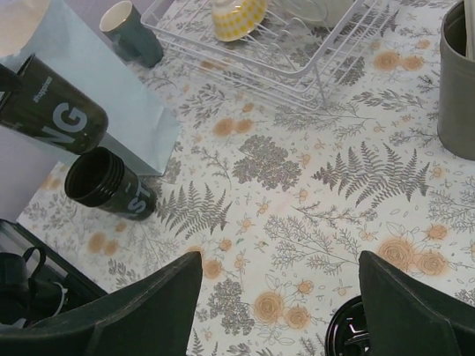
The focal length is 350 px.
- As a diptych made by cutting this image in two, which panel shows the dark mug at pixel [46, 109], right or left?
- left
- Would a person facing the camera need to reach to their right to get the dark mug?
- yes
